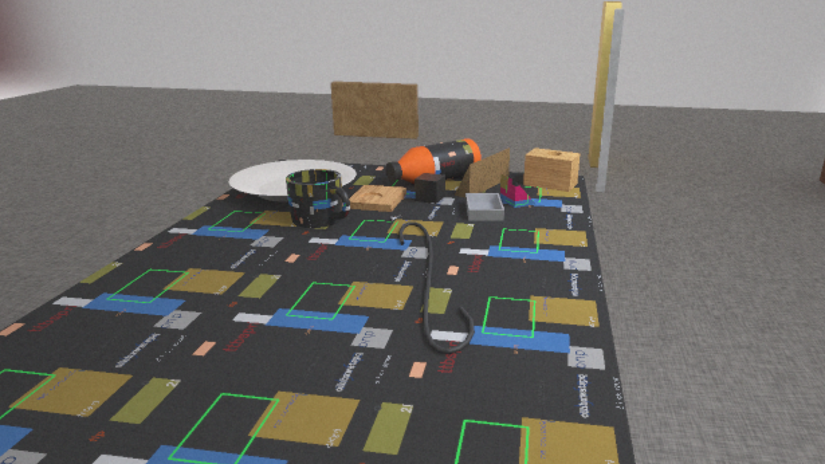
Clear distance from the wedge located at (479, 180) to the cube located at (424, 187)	1.6 cm
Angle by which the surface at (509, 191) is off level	90 degrees
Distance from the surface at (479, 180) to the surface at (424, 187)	9.6 cm
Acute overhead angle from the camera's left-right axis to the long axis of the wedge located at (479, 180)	53 degrees
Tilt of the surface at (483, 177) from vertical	0 degrees
